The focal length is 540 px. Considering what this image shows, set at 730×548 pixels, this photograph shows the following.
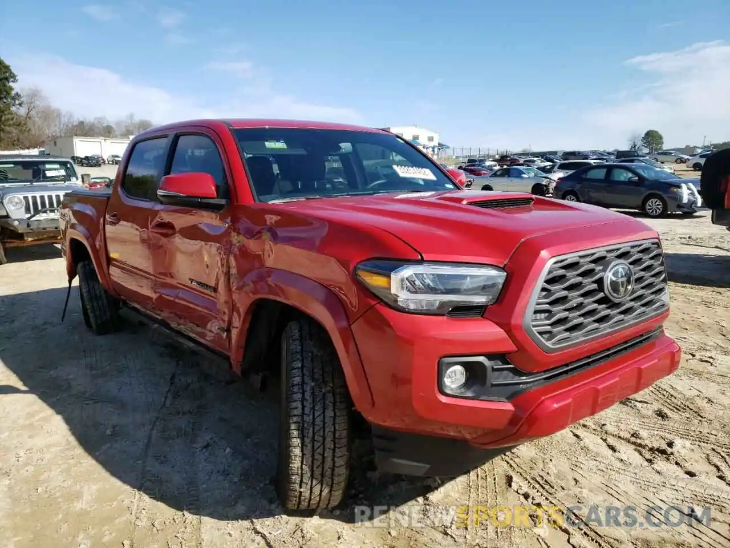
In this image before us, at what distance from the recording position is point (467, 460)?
7.10ft

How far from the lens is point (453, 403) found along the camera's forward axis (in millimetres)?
1963

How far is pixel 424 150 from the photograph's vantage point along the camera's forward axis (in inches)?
159

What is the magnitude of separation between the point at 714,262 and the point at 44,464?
353 inches

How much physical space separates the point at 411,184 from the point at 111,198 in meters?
2.60

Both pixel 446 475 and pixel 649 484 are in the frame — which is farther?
pixel 649 484

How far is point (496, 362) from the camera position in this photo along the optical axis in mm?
1999

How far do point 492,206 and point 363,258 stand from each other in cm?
92

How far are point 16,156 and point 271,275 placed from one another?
35.0 feet

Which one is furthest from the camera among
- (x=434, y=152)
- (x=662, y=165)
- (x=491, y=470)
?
(x=434, y=152)

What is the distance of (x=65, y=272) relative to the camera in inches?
340

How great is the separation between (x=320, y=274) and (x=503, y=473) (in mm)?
1494

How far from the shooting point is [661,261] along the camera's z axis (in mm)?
2607

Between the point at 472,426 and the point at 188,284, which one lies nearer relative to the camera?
the point at 472,426

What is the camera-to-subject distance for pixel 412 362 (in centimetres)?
192

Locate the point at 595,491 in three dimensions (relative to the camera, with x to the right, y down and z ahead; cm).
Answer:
(112, 106, 263)

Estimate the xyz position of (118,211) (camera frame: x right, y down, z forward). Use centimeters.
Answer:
(-194, -49, 426)

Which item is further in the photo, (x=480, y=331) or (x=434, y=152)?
(x=434, y=152)

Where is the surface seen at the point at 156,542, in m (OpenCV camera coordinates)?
(-0.92, 1.18, 2.37)

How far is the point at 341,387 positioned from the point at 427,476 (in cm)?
51

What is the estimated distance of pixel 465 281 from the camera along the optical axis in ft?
6.50

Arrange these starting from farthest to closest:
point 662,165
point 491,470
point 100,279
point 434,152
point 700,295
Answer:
1. point 434,152
2. point 662,165
3. point 700,295
4. point 100,279
5. point 491,470

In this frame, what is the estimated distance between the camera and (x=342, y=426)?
93.2 inches
